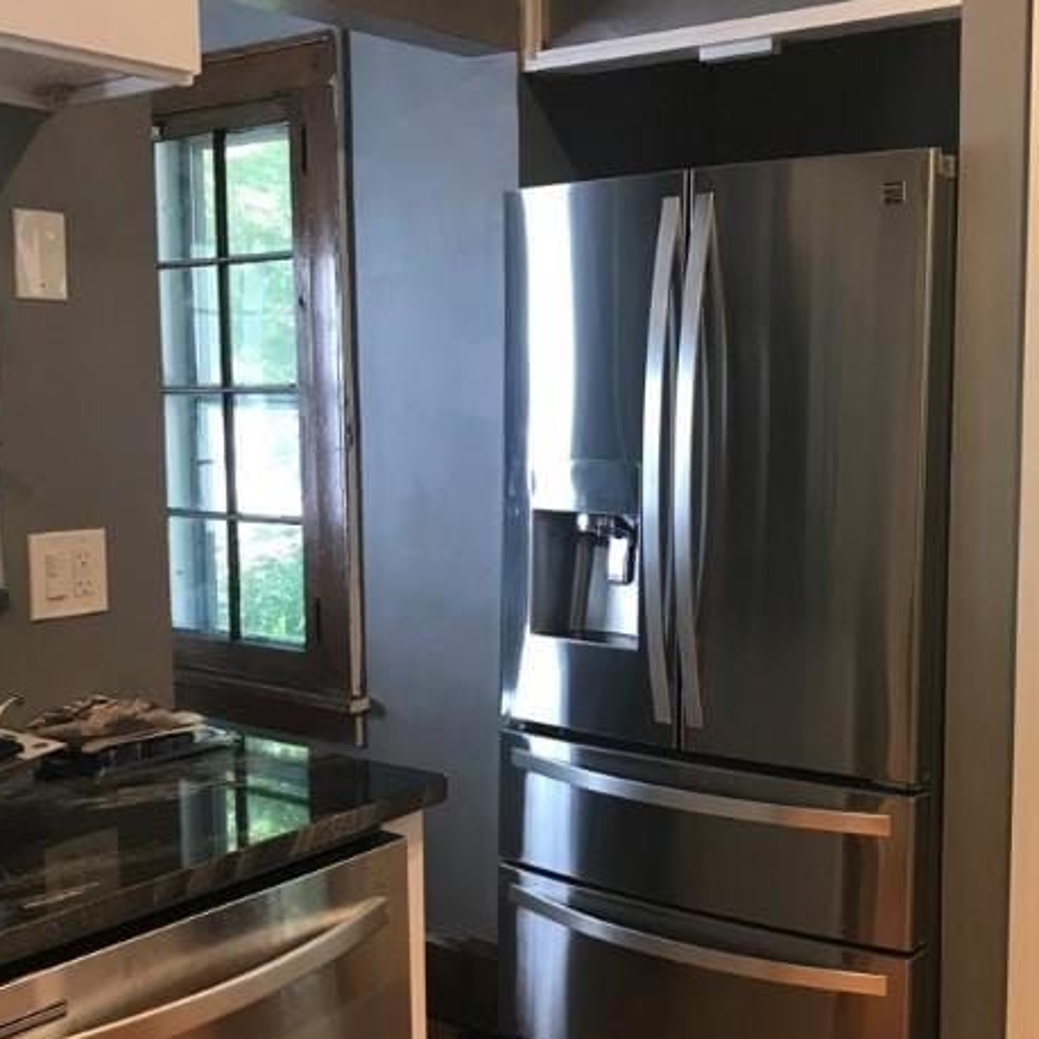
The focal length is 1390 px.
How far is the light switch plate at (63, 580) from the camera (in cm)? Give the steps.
Edge pixels: (67, 530), (67, 619)
Real span ~ 13.4 cm
Span in pixels = 619 - 530 = 89 px
Depth = focal length * real span / span in pixels = 1390 * 13.4 / 89 = 209.3 cm
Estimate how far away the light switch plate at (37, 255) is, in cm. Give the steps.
Edge pixels: (39, 209), (41, 301)
Real span ~ 13.5 cm
Span in pixels = sqrt((41 - 39)**2 + (301 - 209)**2) = 92 px
Depth = focal length * real span / span in pixels = 1390 * 13.5 / 92 = 204.0 cm
